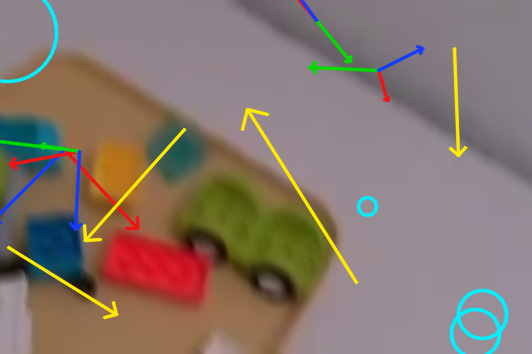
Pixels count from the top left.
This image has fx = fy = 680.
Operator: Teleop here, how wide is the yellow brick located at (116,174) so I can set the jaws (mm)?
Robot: 35 mm
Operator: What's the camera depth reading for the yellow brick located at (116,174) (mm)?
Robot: 446 mm
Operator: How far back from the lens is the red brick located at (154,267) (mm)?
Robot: 422 mm
